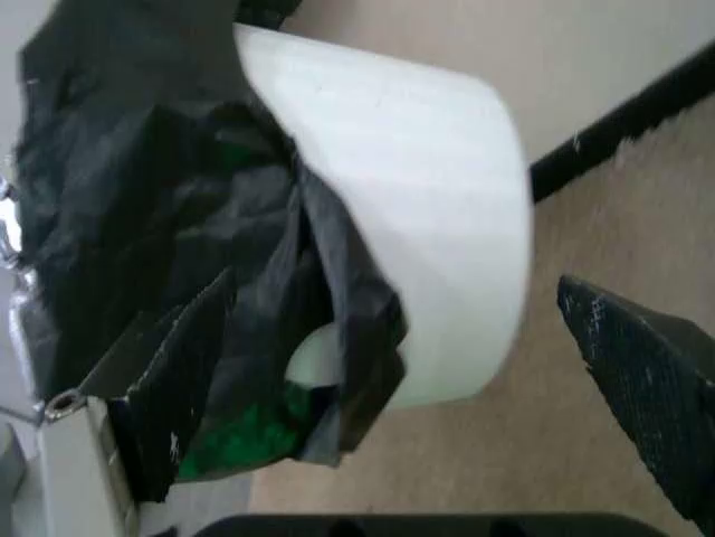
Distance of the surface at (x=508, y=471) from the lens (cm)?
44.4 cm.
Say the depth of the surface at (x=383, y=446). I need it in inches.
23.6 in.
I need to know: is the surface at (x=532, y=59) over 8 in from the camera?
Yep.
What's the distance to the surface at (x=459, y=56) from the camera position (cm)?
44.8 cm.
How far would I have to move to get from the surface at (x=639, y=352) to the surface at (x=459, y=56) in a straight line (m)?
0.428 m.
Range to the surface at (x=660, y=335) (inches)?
3.1 in.
